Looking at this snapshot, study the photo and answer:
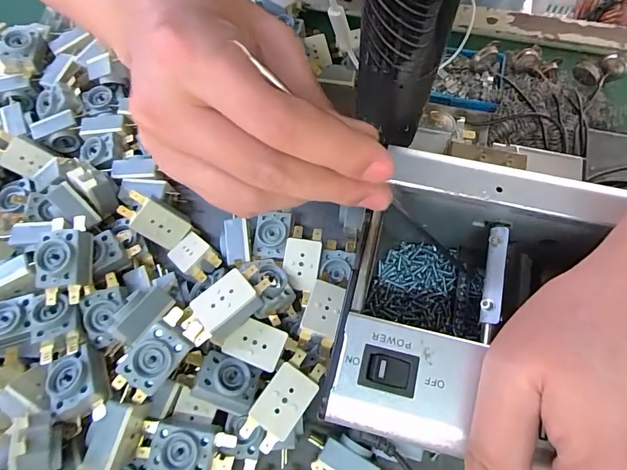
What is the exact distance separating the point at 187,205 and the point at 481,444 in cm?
28.1

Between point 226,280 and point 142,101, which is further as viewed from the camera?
point 226,280

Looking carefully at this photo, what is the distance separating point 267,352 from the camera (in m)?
0.26

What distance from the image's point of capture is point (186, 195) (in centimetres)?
33.8

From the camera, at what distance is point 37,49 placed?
37.2cm

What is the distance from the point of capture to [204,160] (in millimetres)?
147

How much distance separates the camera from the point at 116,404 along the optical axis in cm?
24.1

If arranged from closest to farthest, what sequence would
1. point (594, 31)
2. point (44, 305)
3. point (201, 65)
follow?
point (201, 65) → point (44, 305) → point (594, 31)

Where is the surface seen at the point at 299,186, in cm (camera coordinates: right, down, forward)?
(-0.5, -1.8, 14.6)

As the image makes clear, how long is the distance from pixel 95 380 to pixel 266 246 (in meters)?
0.14

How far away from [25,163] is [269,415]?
283 mm

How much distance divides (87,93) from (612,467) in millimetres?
427

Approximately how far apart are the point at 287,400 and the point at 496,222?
158mm

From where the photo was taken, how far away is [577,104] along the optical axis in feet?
1.13

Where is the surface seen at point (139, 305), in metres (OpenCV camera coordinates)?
(-0.111, 0.045, 0.256)

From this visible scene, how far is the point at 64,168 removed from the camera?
0.31 meters

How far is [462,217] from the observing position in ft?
0.63

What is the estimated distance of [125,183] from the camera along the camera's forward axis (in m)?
0.32

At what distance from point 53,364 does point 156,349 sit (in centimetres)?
6.8

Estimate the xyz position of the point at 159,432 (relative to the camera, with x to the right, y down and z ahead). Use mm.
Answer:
(-95, 123, 249)

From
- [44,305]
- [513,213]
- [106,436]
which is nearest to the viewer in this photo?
[513,213]

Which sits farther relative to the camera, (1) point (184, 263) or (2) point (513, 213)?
(1) point (184, 263)

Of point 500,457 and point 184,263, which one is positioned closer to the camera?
point 500,457
